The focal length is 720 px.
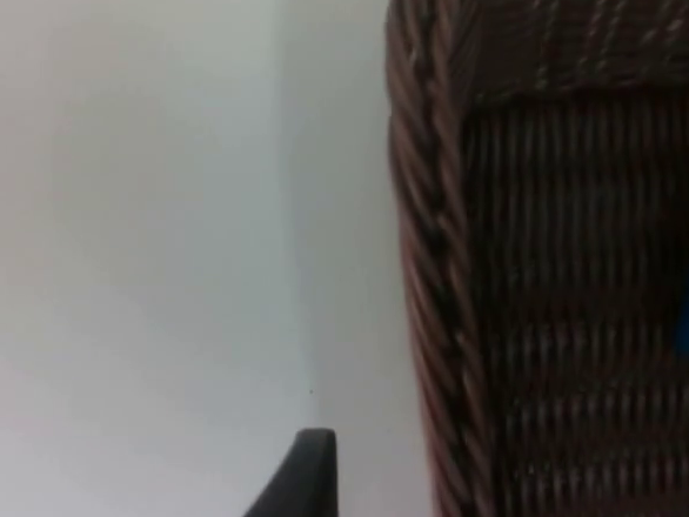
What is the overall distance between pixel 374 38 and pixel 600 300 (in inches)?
4.59

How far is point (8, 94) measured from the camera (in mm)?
228

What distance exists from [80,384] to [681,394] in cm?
19.8

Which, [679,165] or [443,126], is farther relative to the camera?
[679,165]

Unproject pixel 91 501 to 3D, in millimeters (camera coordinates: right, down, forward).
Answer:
(-78, 75, 225)

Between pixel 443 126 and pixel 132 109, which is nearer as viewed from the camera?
pixel 443 126

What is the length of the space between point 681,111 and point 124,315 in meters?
0.199

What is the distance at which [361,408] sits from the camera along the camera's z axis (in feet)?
0.779

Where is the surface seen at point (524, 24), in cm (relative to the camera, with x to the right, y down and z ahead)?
(5.2, -6.8, 21.0)

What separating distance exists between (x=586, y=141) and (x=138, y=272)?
15.4 cm

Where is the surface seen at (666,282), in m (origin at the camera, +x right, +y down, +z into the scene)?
(0.110, 0.008, 0.246)

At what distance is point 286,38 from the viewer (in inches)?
9.49

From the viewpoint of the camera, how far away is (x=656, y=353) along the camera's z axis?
0.802 ft

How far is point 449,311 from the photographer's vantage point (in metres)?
0.175

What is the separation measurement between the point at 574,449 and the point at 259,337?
0.366ft

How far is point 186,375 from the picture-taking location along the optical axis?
0.230 meters

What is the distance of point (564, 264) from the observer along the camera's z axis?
0.242 m

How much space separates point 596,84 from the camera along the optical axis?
24.1cm

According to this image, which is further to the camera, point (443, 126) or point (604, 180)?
point (604, 180)

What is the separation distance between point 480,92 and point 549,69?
2.3 centimetres

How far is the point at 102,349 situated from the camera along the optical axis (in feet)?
0.746
